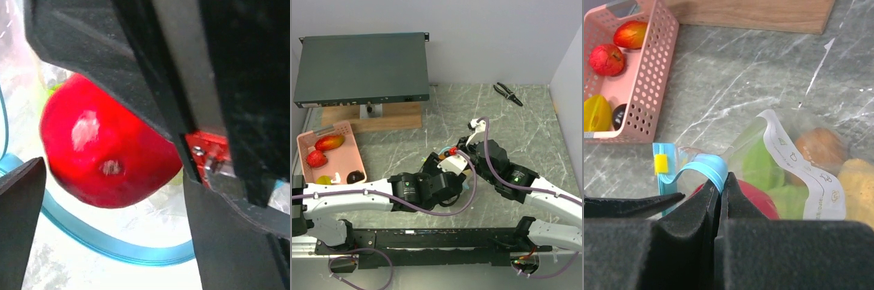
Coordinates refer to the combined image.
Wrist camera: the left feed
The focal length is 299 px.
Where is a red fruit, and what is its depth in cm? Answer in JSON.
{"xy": [109, 145], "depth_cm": 12.5}
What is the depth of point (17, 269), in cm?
11.1
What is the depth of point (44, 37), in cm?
9.9
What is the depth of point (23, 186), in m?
0.117
